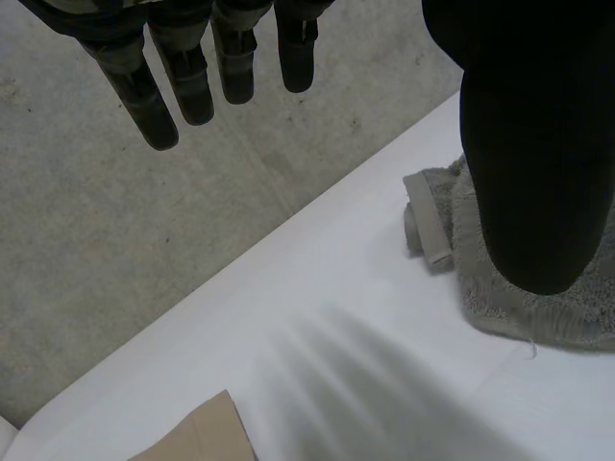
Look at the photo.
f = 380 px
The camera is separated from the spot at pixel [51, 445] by 45.3 cm.
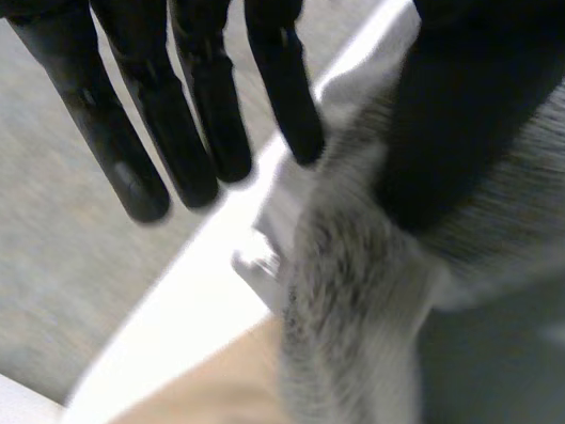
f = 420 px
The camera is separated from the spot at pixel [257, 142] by 68.7 cm.
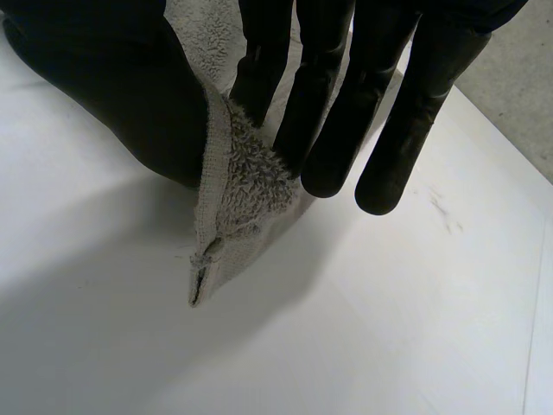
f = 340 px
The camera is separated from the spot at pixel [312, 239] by 19.2 cm.
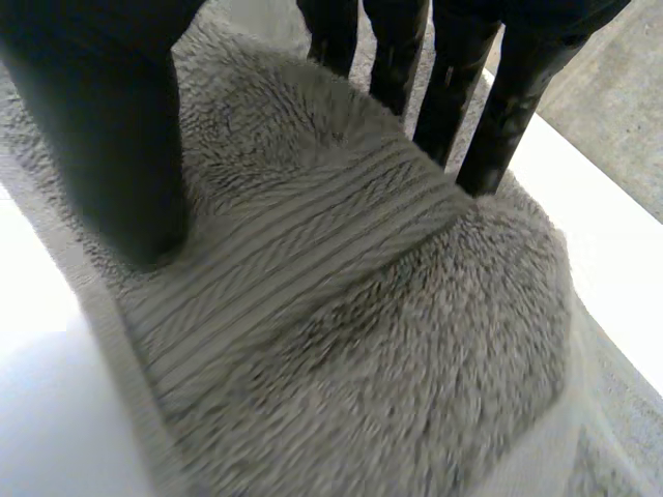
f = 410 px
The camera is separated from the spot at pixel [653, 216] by 52.8 cm.
